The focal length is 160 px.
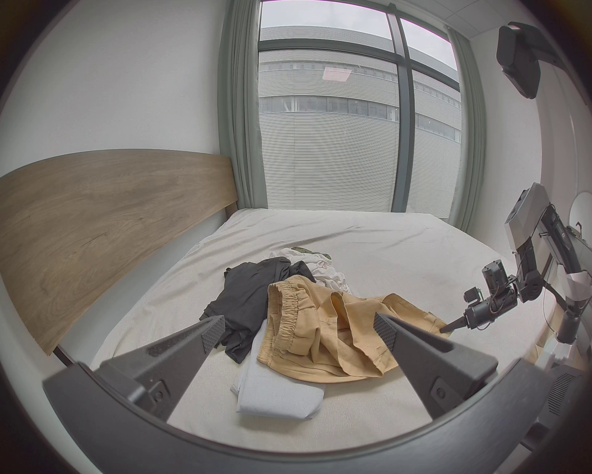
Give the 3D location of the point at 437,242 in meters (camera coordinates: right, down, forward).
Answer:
(0.861, 0.034, 0.773)

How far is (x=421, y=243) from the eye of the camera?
0.761 meters

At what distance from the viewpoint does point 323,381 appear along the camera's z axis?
0.224 meters

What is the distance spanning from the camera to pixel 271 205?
1.523 m

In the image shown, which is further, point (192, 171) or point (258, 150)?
point (258, 150)

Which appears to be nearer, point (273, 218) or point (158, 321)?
point (158, 321)

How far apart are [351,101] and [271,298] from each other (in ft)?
5.643

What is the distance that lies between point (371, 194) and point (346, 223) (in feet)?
2.278

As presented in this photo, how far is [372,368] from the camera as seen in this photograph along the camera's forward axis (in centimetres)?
22.1

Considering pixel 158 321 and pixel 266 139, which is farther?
pixel 266 139

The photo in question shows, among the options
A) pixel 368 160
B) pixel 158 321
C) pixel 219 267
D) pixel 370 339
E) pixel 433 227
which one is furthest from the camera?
pixel 368 160

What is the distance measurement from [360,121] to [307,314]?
1.667m

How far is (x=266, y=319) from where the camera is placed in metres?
0.353

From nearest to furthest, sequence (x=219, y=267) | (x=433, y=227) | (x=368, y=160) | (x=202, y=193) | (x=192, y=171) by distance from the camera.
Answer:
(x=219, y=267) → (x=192, y=171) → (x=202, y=193) → (x=433, y=227) → (x=368, y=160)

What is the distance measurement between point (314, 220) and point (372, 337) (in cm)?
91.2

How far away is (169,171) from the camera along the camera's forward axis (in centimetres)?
57.1

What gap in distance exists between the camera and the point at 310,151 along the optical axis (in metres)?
1.361

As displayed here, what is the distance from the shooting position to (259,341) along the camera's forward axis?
0.298 meters

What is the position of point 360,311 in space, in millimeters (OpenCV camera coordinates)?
(139, 158, 305)

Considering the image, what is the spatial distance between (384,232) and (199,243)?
1046mm

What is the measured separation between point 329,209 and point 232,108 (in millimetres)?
1262

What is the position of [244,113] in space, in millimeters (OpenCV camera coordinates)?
(-400, -982, 1047)

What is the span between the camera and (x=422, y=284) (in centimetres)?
47.5
